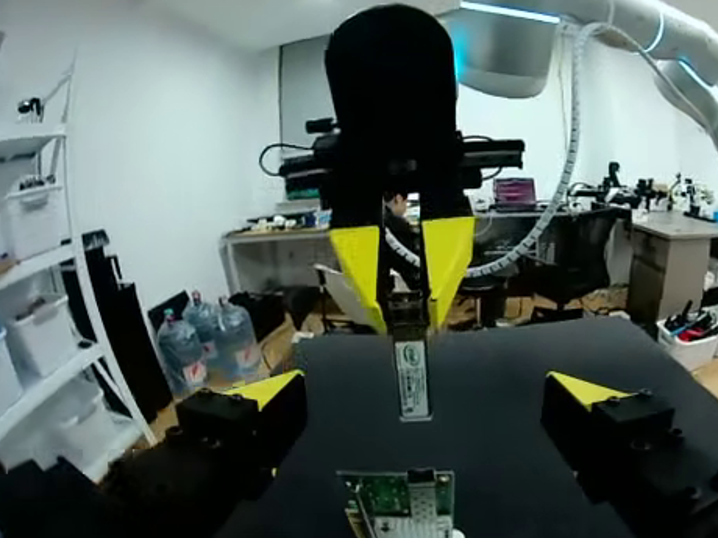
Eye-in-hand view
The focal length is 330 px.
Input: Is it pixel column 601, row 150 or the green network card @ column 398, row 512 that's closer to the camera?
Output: The closer one is the green network card @ column 398, row 512.
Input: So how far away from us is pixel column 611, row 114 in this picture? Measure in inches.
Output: Close to 81.7 inches.
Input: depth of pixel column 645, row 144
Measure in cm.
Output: That's 198.9 centimeters.
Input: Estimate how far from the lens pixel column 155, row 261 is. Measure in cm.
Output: Looks like 194.9 centimeters.
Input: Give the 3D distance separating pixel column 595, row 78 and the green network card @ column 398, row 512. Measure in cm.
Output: Roughly 338.1 centimeters in a straight line.
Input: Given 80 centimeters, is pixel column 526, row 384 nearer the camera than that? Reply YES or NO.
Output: YES
